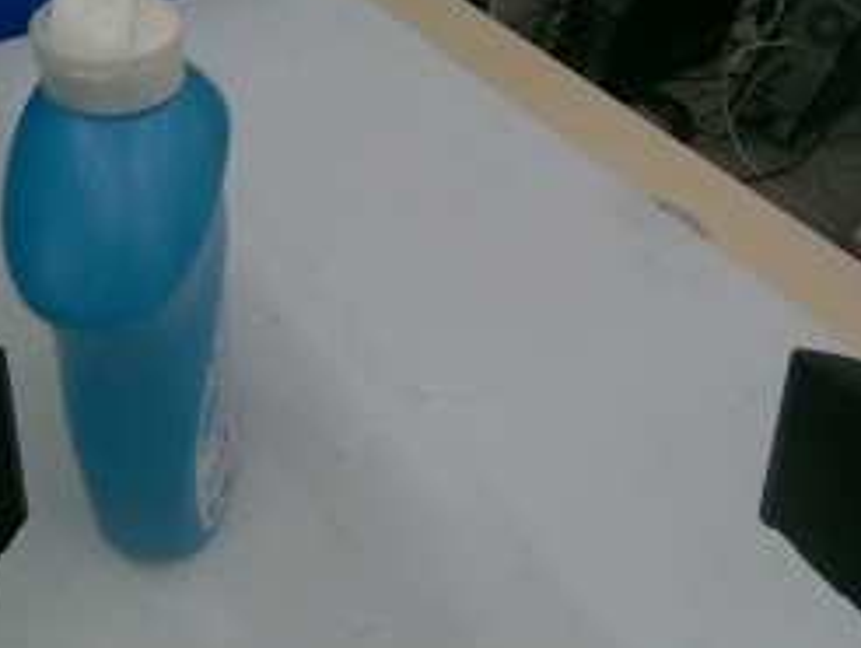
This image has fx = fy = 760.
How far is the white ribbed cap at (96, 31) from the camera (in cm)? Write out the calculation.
Actual size ≈ 3.2 cm
Edges: (37, 46), (176, 11)
Size in pixels = √((176 − 37)² + (46 − 11)²) = 143 px
Depth = focal length × actual size ÷ size in pixels = 760 × 3.2 ÷ 143 = 17.0 cm
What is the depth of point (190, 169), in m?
0.177
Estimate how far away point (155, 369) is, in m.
0.200
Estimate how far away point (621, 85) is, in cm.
166.2
